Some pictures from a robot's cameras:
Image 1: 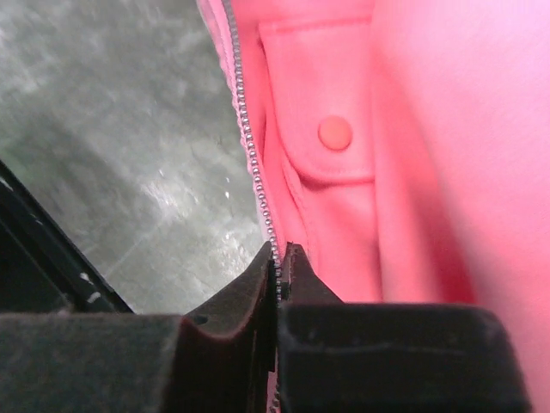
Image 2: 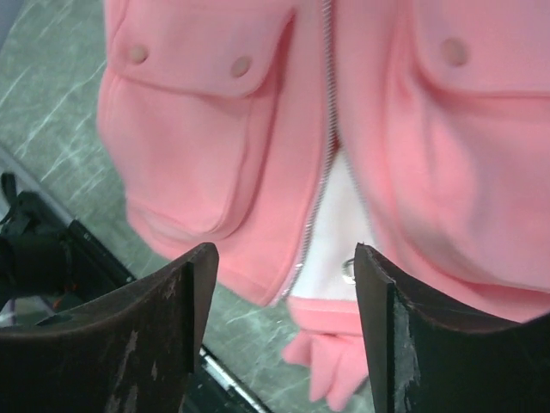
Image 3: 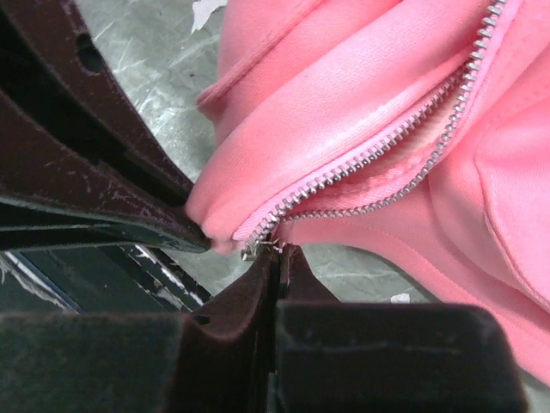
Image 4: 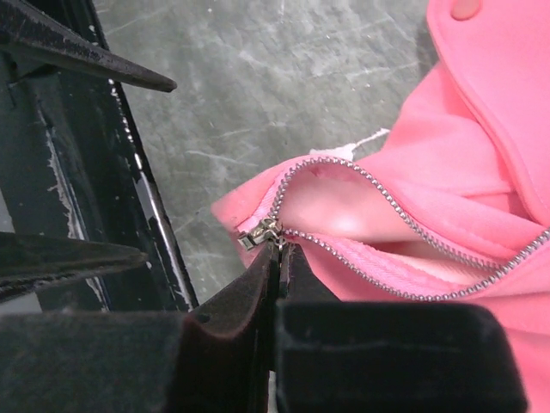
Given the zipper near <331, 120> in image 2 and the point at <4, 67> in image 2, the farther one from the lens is the point at <4, 67> in image 2.
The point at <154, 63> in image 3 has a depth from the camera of 0.19 m.
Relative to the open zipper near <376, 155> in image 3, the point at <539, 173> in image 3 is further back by 0.03 m.
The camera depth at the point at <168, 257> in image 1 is 0.20 m.
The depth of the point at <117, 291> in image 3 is 0.23 m.
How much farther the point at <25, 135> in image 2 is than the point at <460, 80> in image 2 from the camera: 0.28 m.
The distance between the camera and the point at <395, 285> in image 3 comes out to 0.19 m.
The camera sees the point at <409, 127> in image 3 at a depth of 0.11 m.
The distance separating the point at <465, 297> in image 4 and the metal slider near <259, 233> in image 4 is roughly 0.08 m.
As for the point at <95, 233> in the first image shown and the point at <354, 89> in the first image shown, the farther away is the point at <95, 233> in the first image shown.
